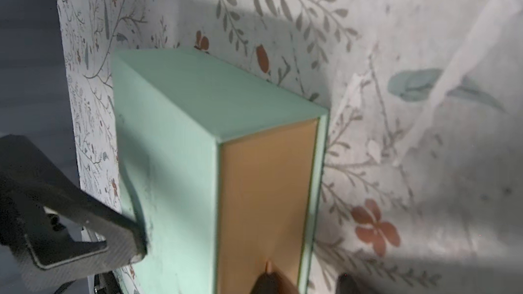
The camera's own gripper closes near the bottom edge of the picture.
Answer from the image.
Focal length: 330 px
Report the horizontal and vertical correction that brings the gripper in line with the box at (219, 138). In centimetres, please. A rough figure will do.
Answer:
Left by 2 cm, up by 5 cm
